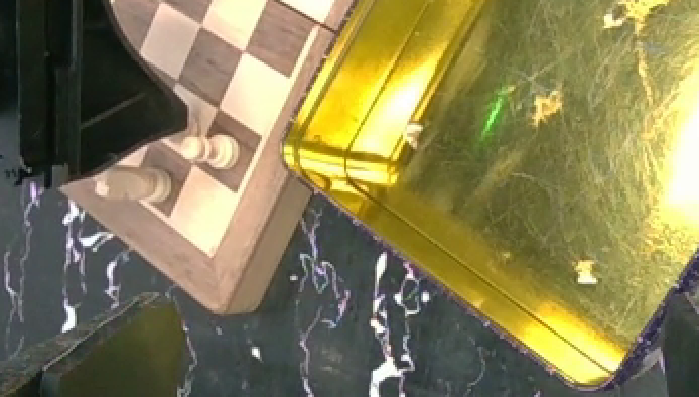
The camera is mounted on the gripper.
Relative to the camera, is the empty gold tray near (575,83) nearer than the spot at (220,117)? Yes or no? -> Yes.
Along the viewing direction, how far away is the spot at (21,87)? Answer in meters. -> 0.321 m.
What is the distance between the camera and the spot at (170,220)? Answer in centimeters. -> 44.1 cm.
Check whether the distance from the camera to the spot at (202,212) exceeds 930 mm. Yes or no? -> No.
